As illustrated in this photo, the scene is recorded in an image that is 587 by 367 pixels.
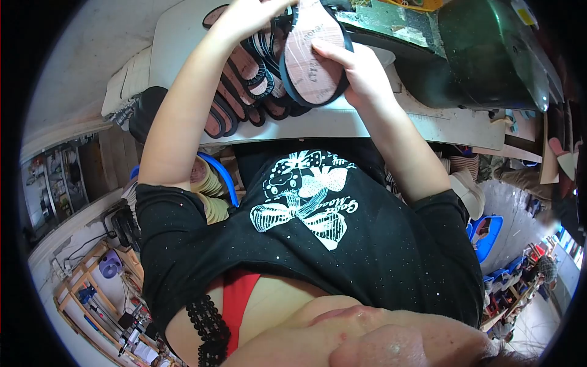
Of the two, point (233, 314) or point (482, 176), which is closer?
point (233, 314)

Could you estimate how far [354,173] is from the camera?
0.884 feet

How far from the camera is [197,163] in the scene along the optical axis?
0.42 m

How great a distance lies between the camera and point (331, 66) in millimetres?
204

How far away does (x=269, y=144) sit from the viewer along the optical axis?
0.47 meters

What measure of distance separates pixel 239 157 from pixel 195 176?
0.15m

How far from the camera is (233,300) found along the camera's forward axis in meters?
0.16

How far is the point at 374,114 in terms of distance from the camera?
212 mm

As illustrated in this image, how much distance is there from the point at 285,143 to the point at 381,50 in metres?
0.32

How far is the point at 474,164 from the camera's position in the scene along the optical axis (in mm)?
658

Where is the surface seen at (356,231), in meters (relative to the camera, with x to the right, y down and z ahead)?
(0.057, 0.047, 0.197)

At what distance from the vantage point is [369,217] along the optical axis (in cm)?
19.5

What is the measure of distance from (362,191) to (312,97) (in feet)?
0.47

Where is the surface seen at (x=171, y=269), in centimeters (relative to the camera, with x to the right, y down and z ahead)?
(-14.1, 8.5, 14.7)

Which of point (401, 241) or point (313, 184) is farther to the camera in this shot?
point (313, 184)

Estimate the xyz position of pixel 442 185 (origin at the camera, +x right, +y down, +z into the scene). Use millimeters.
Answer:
(230, -6, 252)

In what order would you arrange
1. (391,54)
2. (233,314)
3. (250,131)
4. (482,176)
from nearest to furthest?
(233,314)
(391,54)
(250,131)
(482,176)

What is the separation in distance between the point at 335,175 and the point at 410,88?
0.985ft

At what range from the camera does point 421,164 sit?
23.4cm

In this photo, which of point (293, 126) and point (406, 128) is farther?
point (293, 126)

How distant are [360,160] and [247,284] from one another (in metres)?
0.36

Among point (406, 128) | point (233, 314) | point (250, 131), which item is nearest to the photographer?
point (233, 314)

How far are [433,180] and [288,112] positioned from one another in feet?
1.01
